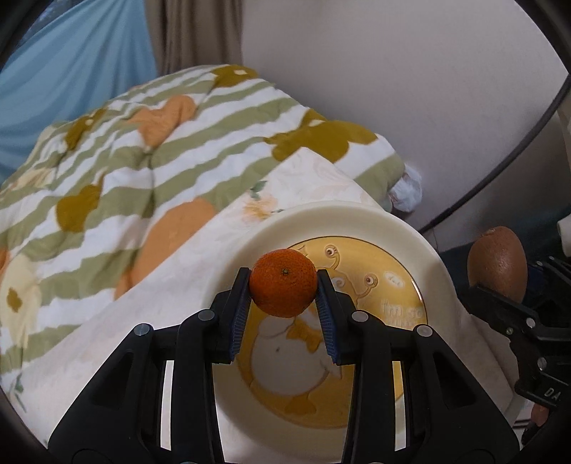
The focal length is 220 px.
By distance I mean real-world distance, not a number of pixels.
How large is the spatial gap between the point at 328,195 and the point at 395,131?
1.785 feet

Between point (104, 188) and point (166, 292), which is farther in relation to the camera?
point (104, 188)

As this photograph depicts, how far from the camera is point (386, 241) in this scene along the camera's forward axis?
17.8 cm

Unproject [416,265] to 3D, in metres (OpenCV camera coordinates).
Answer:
(0.118, 0.042, 0.168)

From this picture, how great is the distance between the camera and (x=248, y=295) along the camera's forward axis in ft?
0.34

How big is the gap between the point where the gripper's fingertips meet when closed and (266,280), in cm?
3.4

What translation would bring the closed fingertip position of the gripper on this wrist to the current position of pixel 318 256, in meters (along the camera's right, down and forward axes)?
(0.028, -0.004, 0.047)

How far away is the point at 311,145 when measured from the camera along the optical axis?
40.8cm

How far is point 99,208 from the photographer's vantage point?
0.31m

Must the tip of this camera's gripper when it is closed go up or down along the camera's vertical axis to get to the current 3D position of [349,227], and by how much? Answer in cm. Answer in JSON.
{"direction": "up", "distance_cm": 2.7}

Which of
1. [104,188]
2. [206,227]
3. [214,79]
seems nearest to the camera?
[206,227]

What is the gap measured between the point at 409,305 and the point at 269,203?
162mm

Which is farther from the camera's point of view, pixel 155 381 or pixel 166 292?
pixel 166 292

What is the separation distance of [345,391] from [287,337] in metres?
0.07

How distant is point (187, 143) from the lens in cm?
52.1

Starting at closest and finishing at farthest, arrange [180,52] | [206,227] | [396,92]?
[206,227] → [396,92] → [180,52]

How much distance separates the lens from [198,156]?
49.6 centimetres

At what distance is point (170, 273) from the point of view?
175mm

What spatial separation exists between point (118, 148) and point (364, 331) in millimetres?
597

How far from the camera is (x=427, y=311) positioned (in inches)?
6.03

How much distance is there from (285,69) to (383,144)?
2.049ft

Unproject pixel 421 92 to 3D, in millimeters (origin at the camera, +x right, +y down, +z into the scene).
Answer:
(374, -344, 443)

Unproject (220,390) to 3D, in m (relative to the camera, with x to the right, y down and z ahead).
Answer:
(-0.038, 0.102, 0.097)

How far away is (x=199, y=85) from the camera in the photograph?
0.63 meters

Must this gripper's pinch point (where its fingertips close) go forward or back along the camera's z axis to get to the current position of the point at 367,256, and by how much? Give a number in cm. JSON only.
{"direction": "forward", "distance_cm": 5.0}

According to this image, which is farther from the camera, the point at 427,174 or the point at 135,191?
the point at 427,174

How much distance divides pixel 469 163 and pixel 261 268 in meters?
0.64
